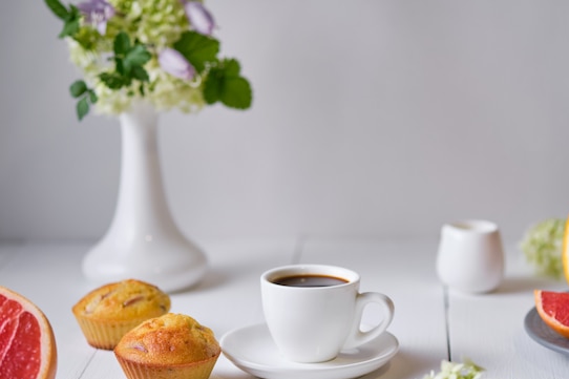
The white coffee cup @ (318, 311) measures 7 centimeters across.
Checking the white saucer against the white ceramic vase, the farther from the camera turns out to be the white ceramic vase.
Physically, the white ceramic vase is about 16 centimeters in length.
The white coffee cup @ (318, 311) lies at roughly 92 centimeters from the camera.
